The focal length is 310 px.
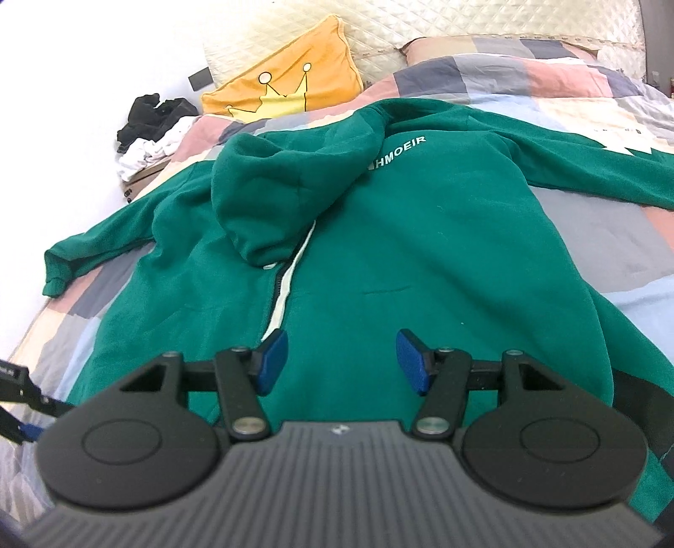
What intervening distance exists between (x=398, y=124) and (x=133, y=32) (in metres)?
1.553

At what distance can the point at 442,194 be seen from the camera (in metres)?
0.291

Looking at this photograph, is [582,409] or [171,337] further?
[171,337]

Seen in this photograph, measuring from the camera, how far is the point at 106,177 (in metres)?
1.002

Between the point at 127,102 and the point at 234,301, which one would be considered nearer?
the point at 234,301

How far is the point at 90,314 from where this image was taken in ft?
1.188

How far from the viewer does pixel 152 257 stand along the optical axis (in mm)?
353

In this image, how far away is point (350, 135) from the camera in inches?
16.21

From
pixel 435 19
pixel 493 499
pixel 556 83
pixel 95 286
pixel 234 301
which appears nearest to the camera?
pixel 493 499

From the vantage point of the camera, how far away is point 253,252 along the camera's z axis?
0.301 meters

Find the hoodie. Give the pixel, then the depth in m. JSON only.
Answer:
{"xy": [421, 261], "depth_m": 0.250}

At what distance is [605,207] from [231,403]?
387 millimetres

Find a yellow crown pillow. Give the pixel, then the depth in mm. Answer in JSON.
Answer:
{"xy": [287, 93], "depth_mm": 882}

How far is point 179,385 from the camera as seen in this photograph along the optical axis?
0.067 meters

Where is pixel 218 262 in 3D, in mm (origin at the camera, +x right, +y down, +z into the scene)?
(-139, 3, 327)

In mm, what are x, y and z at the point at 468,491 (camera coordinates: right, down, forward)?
(20, 37, 36)

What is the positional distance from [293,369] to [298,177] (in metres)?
0.175

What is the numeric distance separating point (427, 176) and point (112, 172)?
132.6cm

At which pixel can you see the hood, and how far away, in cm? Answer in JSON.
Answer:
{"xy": [278, 190], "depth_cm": 28.6}

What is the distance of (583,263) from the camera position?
8.40 inches
